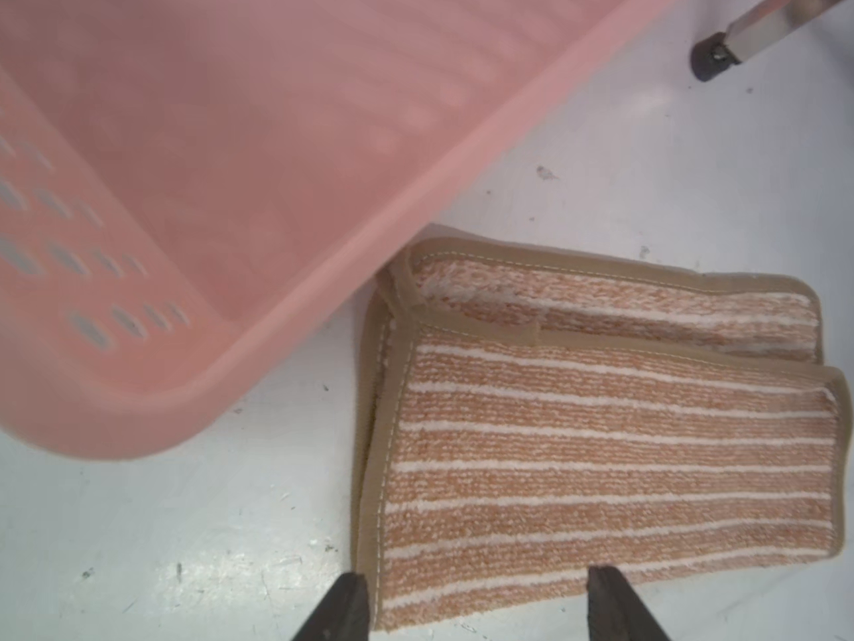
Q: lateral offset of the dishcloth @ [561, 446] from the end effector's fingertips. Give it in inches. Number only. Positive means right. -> 2.0
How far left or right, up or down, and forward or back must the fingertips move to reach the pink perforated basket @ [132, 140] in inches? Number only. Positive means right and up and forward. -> -3.5, 3.0, 2.9
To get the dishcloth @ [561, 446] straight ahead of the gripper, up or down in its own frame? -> down
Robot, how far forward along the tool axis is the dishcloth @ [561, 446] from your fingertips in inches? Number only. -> 3.5
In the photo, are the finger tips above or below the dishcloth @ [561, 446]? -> below
